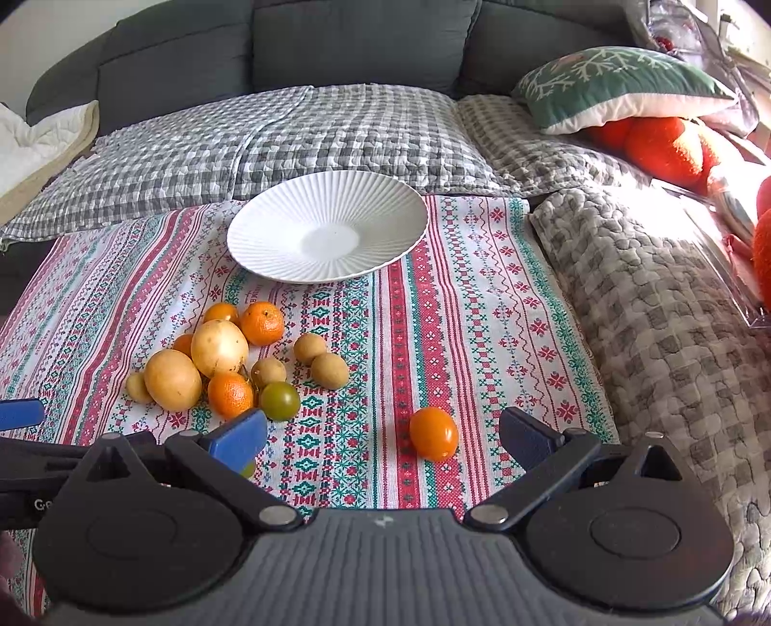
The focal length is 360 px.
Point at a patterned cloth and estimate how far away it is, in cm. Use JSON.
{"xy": [467, 327], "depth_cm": 30.0}
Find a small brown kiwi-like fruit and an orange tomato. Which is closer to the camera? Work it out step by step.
Small brown kiwi-like fruit: at (327, 368), depth ≈ 26.0 cm
Orange tomato: at (432, 426), depth ≈ 22.0 cm
Comparison: 22.0 < 26.0
Closer: orange tomato
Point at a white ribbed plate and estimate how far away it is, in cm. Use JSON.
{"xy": [322, 227], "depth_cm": 39.9}
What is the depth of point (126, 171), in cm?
45.6
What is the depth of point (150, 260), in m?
0.374
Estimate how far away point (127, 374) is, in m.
0.271
